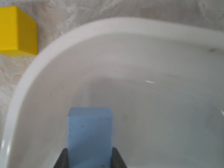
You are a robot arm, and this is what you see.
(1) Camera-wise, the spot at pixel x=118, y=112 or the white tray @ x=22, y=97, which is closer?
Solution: The white tray @ x=22, y=97 sits closer.
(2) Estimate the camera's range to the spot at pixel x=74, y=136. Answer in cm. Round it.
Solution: Maybe 7 cm.
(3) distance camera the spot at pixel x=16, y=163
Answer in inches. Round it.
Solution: The depth is 2 in.
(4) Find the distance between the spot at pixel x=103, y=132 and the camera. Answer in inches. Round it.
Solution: The camera is 3 in from the spot at pixel x=103, y=132.
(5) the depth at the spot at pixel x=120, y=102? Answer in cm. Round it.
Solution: Its depth is about 12 cm.
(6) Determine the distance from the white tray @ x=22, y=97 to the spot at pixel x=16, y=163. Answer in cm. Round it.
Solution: It comes to 3 cm.
